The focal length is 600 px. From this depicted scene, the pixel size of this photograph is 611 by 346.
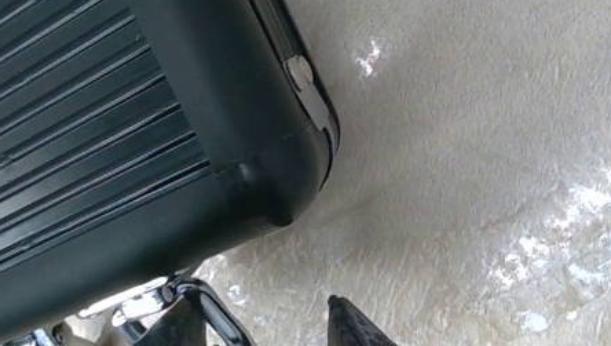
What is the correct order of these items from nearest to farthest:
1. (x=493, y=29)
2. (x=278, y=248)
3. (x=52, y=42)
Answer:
(x=52, y=42)
(x=493, y=29)
(x=278, y=248)

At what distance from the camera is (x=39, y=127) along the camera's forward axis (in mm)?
95

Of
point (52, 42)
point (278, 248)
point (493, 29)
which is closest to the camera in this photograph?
point (52, 42)

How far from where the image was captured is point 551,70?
14.4 cm

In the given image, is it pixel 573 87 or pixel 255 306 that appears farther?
pixel 255 306

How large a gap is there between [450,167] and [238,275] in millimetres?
65

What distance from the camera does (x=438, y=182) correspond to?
15.4cm

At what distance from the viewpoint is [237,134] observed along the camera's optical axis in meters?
0.09

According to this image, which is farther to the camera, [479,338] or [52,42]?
[479,338]

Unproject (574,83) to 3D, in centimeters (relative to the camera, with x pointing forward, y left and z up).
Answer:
(14.4, -6.3, 2.1)

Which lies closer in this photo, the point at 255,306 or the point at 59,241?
the point at 59,241

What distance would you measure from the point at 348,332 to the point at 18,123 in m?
0.07

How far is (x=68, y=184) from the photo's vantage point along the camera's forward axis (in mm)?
96

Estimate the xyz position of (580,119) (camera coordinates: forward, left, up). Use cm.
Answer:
(14.5, -6.5, 1.3)

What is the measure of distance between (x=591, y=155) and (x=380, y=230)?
0.177 feet

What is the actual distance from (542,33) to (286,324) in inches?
3.95

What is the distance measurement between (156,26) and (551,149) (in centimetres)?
10.2

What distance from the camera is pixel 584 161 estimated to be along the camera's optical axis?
147 mm

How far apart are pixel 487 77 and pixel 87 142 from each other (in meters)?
0.10

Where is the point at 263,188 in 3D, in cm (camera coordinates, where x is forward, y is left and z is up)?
(9.4, 0.7, -0.2)

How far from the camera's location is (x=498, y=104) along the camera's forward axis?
147 millimetres

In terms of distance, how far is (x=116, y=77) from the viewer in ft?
0.30

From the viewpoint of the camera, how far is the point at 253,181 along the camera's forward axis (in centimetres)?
9.3
